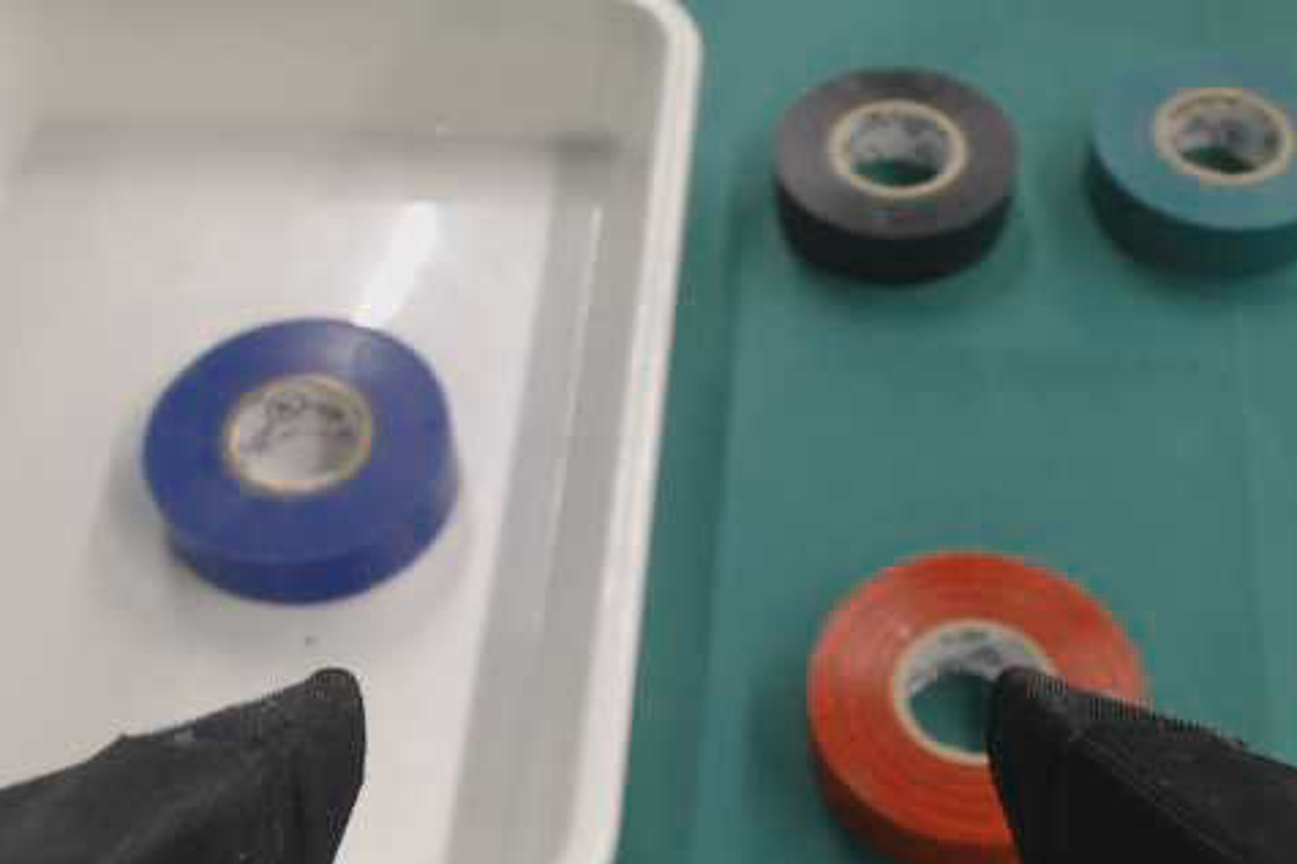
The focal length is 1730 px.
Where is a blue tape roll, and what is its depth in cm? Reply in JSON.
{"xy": [298, 451], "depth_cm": 43.5}
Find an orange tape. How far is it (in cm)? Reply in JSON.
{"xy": [938, 614], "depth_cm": 39.2}
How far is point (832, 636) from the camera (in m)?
0.390
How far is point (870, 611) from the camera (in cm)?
39.3
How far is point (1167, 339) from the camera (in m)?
0.458
